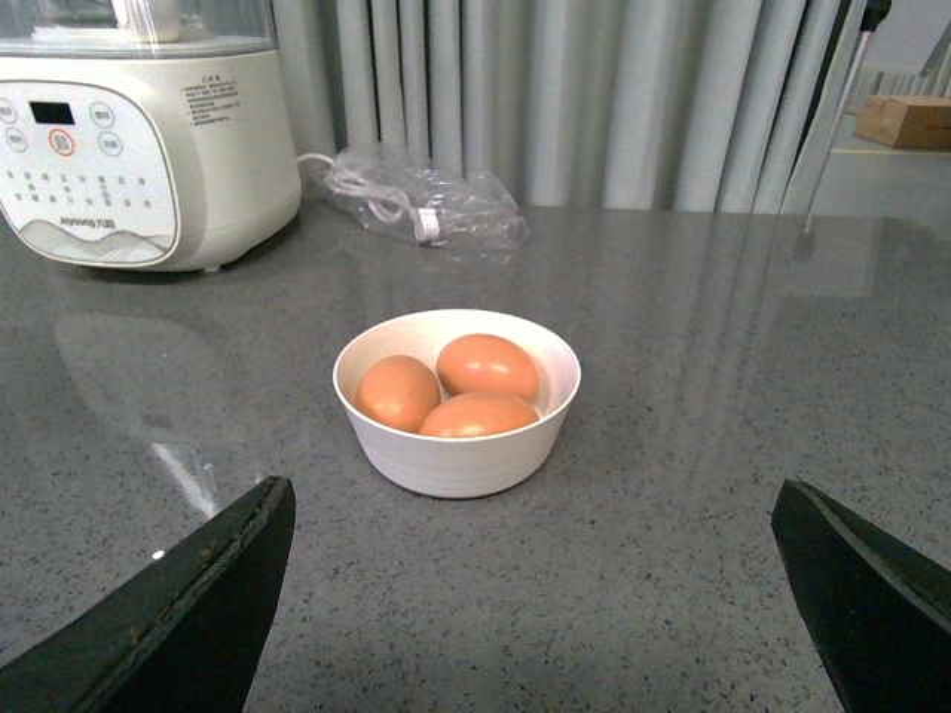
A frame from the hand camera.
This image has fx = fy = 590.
Question: is the white bowl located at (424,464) left of the jaws
Answer: yes

Question: The white kitchen machine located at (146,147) right of the gripper?
Answer: no

Question: Estimate the distance between the fingertips and the top egg located at (477,363). Roughly is fine.
Answer: About 0.21 m from the top egg located at (477,363).

Question: how much further forward from the fingertips to the white kitchen machine
Roughly is fine.
Answer: I'd say 0.35 m.

